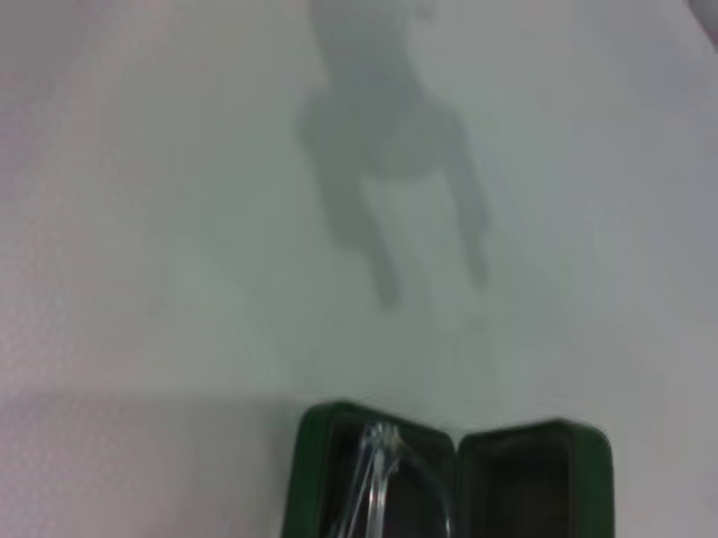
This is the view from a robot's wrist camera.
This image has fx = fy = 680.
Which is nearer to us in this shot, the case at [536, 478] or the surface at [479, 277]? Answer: case at [536, 478]
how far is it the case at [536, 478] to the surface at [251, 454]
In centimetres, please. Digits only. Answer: 8.8
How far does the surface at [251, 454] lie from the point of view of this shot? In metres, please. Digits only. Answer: 0.214
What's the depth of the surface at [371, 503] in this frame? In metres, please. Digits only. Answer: 0.214
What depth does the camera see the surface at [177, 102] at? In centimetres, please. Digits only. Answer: 22.6
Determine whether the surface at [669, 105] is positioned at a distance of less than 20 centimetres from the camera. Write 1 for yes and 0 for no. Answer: 0
